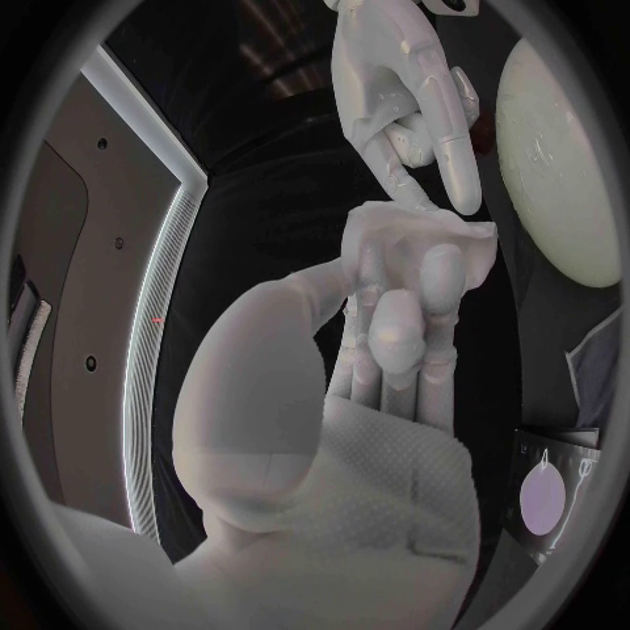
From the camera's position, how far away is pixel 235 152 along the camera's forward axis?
3.598 feet

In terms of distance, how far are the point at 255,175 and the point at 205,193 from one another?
645mm

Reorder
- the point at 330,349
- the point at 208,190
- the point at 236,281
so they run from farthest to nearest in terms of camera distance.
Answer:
the point at 208,190
the point at 236,281
the point at 330,349

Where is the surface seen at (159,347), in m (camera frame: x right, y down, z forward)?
(-1.162, 0.180, 1.007)

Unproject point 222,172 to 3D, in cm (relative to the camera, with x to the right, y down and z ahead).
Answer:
(-81.0, -99.4, 121.7)

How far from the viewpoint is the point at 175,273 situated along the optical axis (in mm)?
1122

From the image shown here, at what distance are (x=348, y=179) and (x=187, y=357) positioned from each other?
3.863 ft

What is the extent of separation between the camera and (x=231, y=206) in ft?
3.35

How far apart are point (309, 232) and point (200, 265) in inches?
30.90

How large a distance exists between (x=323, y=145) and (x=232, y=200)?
657 millimetres

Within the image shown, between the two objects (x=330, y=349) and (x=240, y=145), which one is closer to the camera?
(x=330, y=349)

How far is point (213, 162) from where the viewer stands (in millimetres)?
1184

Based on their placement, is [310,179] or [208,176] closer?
[310,179]

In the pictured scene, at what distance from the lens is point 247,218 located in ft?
3.03

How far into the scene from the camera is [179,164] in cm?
99.5

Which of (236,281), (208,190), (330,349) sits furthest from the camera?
(208,190)

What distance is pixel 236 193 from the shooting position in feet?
3.41

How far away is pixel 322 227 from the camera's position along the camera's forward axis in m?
0.72

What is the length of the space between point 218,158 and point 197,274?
870 mm

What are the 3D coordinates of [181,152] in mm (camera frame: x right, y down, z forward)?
(-1124, -1095, 985)

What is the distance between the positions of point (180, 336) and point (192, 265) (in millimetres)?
403

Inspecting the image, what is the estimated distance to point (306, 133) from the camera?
921mm
